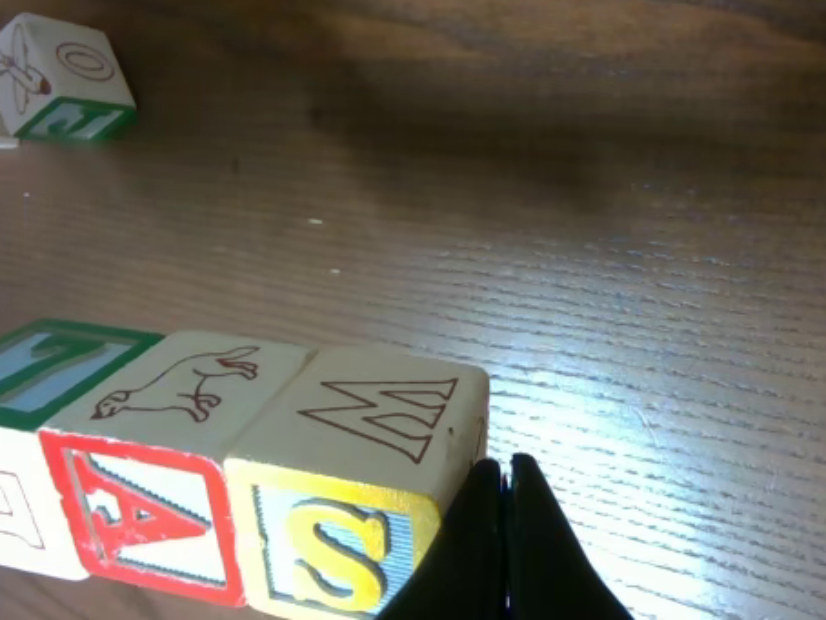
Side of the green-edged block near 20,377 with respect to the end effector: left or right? left
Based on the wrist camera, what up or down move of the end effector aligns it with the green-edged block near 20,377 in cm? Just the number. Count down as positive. -1.7
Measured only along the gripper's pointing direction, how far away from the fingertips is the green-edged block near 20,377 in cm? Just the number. 1.1
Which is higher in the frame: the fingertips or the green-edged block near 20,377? the green-edged block near 20,377
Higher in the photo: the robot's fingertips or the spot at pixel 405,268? the spot at pixel 405,268
